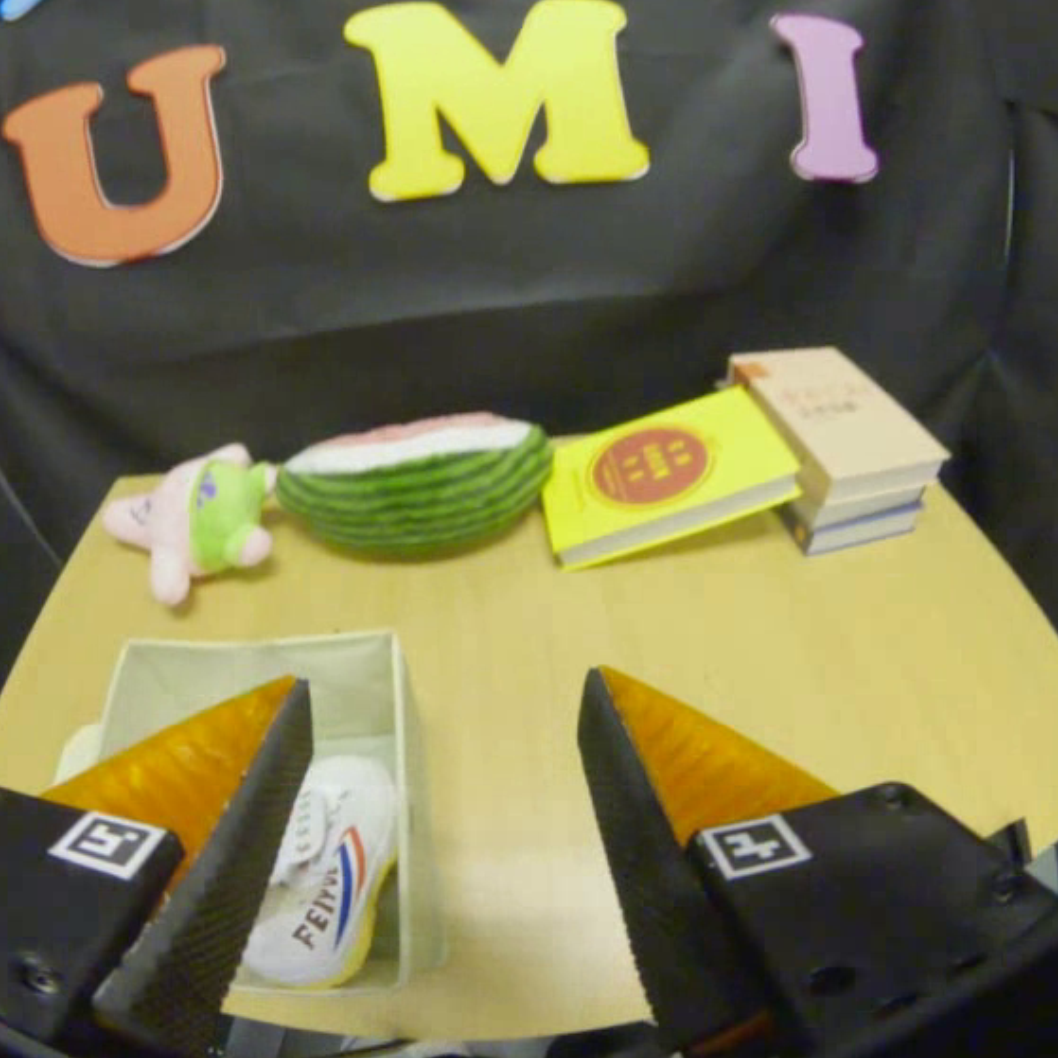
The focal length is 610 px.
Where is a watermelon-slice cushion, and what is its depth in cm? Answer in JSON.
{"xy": [417, 481], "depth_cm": 58.3}
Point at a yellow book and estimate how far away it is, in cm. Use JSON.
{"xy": [669, 472], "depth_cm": 63.4}
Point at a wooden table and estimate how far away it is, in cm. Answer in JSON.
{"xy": [829, 665], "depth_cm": 45.9}
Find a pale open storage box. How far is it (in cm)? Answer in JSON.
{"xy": [356, 665], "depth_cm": 36.7}
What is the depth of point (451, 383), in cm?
83.1
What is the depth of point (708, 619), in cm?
54.1
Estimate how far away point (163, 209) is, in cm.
66.0
